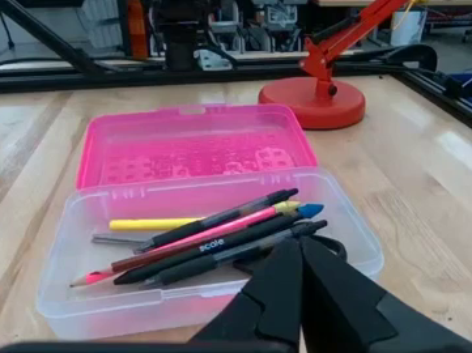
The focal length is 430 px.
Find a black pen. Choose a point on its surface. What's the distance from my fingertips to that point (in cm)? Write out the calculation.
Where the fingertips would meet: pixel (296, 255), depth ≈ 10.9 cm
Black pen: pixel (203, 264), depth ≈ 29.6 cm
Forward = object depth − fingertip depth = 29.6 − 10.9 = 18.7 cm
Right of the fingertips ≈ -4.7 cm
Down from the fingertips ≈ 3.8 cm
Distance = √(forward² + right² + down²) = √(18.7² + (-4.7)² + 3.8²) = 19.7 cm
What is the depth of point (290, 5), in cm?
212.8
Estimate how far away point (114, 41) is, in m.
2.486
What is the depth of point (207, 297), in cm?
24.7
